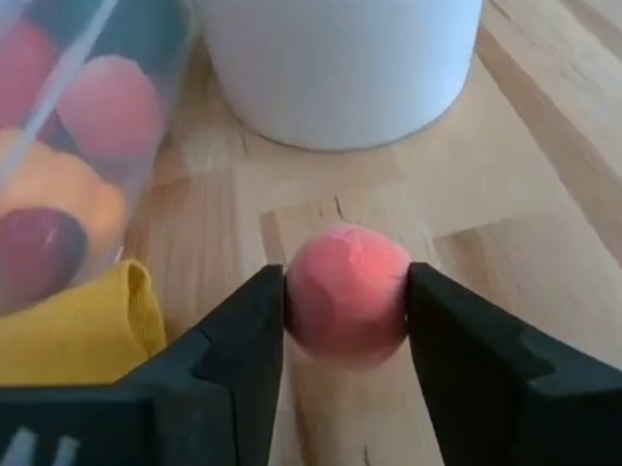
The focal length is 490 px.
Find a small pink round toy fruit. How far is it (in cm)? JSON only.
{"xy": [345, 291], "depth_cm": 9.8}
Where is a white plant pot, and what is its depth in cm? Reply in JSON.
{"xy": [333, 21], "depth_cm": 12.2}
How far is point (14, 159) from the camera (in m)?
0.087
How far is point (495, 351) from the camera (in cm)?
6.6
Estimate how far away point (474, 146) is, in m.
0.156
